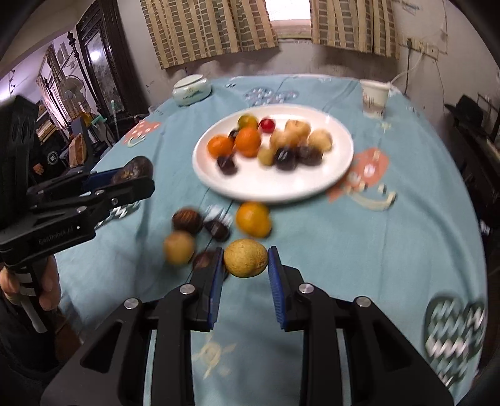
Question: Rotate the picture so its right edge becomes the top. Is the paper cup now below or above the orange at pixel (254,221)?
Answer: above

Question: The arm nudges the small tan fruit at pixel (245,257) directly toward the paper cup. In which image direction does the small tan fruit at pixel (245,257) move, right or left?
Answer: right

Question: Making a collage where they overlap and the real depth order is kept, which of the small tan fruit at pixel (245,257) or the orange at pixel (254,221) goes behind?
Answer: the orange

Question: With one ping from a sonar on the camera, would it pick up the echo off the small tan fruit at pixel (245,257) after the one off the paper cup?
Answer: no

